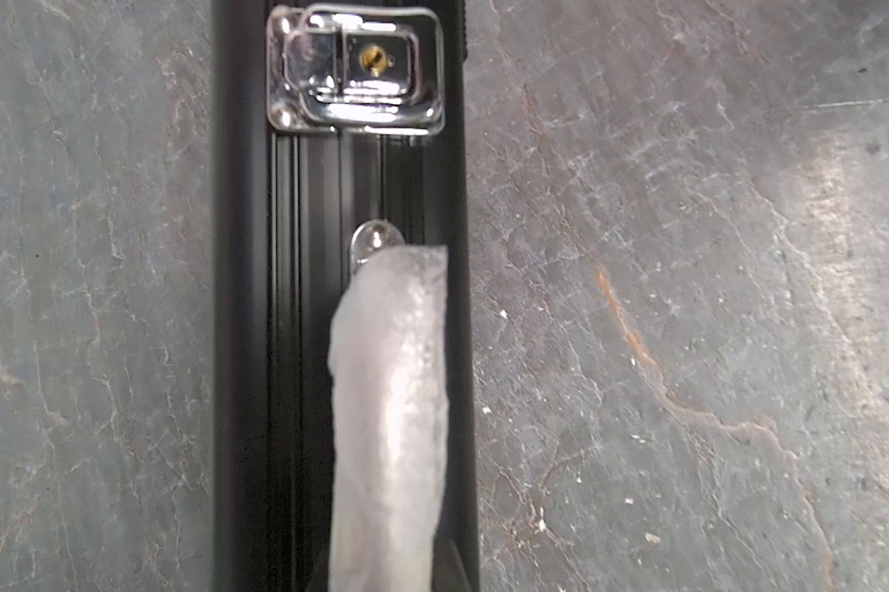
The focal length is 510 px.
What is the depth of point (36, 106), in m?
0.459
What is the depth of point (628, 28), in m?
0.284
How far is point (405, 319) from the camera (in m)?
0.071
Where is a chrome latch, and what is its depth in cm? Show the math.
Pixel: (353, 71)
Edge pixels: (267, 67), (442, 71)
Apparent size = sqrt((442 - 267)**2 + (71 - 67)**2) = 175 px
Physical size ~ 4.0 cm
Distance from the camera = focal length * physical size / apparent size = 510 * 4.0 / 175 = 11.7 cm
